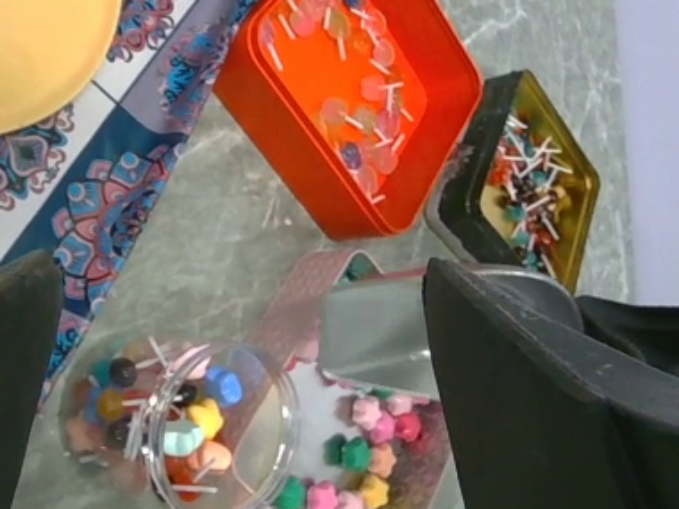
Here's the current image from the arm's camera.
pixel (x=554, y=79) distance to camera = 0.799 m
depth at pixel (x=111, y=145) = 0.393 m
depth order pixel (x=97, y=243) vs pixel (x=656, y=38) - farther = pixel (x=656, y=38)
